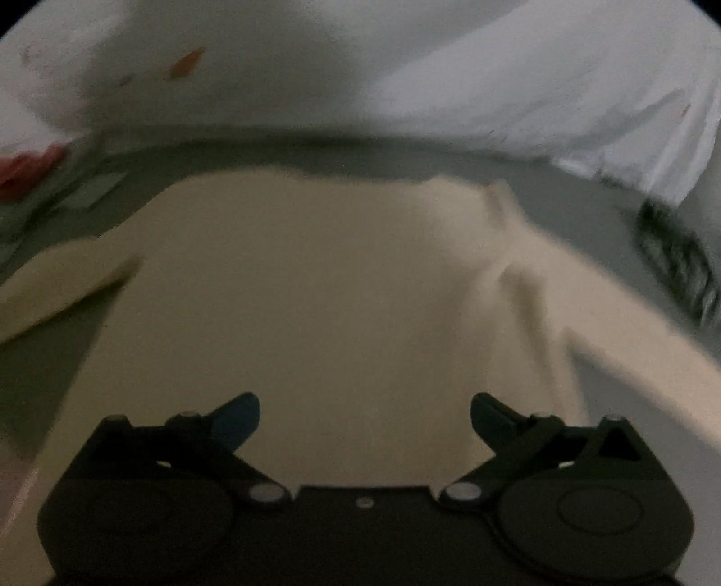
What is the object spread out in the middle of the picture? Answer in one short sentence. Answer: It is a beige garment with long sleeves, laid out flat.
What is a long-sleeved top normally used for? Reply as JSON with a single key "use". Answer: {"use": "worn to cover the upper body and arms"}
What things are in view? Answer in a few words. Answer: Beige long-sleeved top, white sheeting, red item, dark bundle, black gripper
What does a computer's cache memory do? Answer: It keeps frequently used data close to the processor so it can be reached faster.
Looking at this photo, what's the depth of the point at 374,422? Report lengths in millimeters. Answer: 187 mm
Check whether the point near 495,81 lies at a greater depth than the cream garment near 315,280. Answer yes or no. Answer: yes
